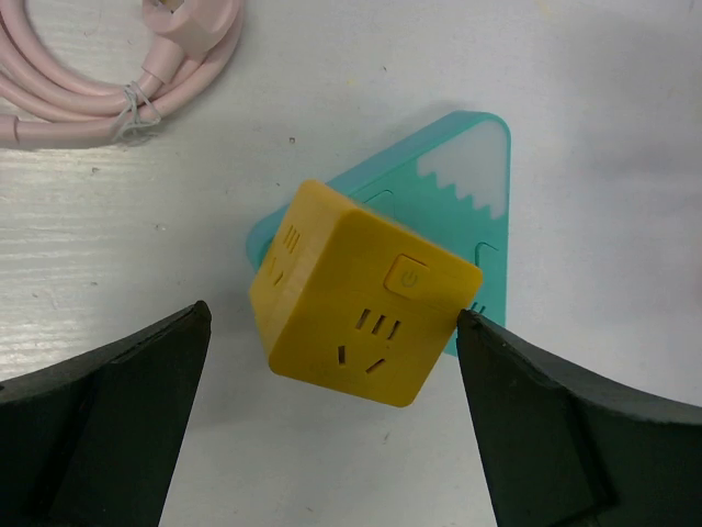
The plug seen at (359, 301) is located 0.017 m from the end effector's fingertips.
